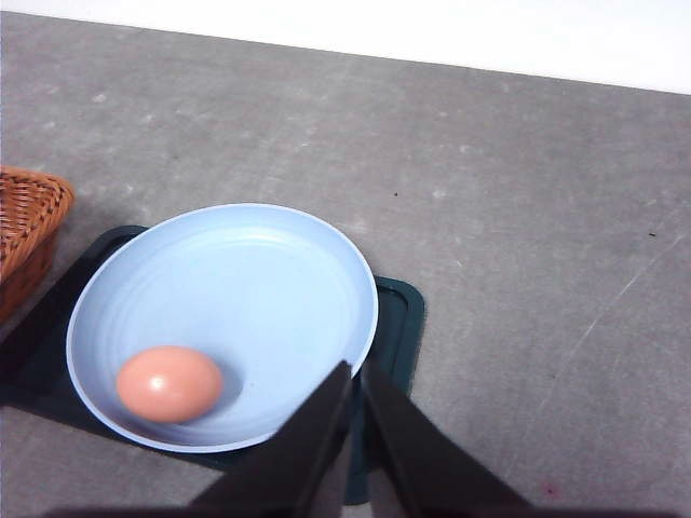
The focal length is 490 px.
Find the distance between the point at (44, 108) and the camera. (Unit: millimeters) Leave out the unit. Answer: 564
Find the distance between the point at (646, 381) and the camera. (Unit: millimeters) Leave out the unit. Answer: 331
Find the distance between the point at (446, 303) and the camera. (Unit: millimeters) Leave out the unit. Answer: 374
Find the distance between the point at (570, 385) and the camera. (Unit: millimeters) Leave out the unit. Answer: 328
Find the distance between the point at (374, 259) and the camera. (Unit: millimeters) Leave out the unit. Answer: 406
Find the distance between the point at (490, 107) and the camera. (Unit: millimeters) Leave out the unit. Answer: 589
